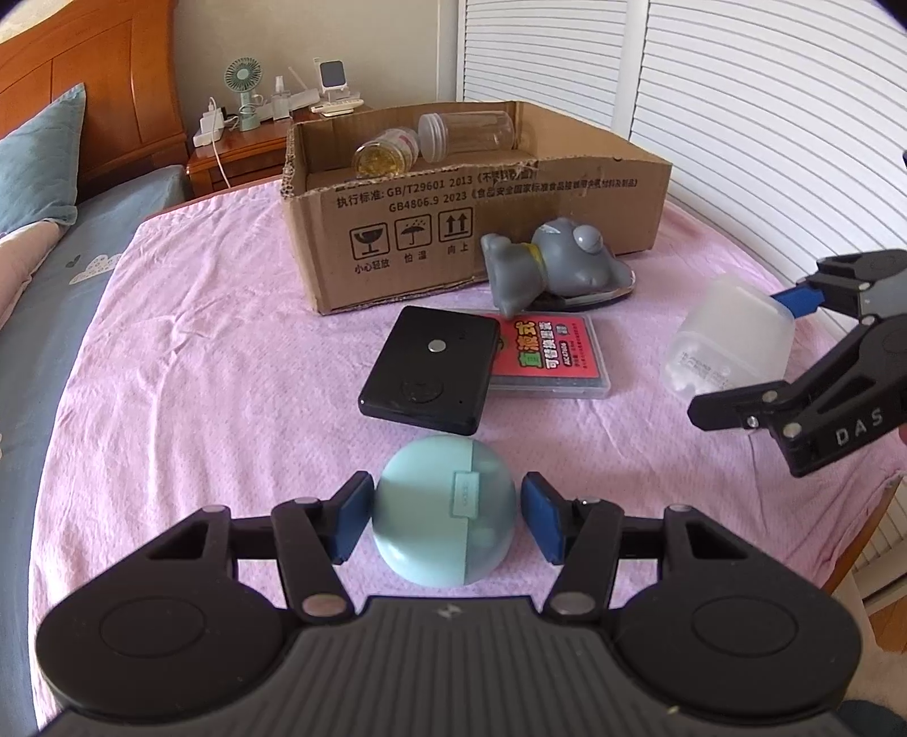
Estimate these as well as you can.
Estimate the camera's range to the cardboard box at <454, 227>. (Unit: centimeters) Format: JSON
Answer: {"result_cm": 22.3}
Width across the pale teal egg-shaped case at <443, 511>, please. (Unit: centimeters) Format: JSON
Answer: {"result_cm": 4.8}
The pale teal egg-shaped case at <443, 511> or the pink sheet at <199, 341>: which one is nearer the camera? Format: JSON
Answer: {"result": "pale teal egg-shaped case"}
